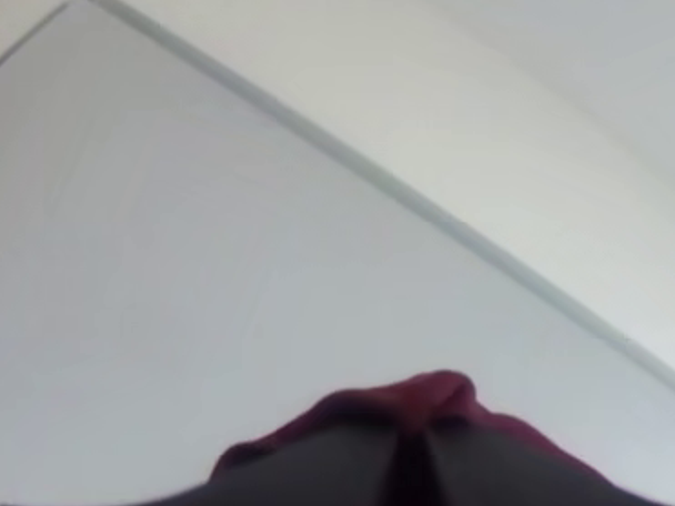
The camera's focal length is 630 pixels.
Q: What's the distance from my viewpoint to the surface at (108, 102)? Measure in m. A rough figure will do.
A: Maybe 0.93 meters.
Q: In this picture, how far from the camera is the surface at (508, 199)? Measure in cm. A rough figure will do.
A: 104 centimeters.
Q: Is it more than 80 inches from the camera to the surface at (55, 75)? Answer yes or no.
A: no
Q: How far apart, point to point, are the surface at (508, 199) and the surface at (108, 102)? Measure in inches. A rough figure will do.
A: Around 27 inches.
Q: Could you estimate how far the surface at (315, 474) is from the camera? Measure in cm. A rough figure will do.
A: Roughly 7 centimeters from the viewpoint.
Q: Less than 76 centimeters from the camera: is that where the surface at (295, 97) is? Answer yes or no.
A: no
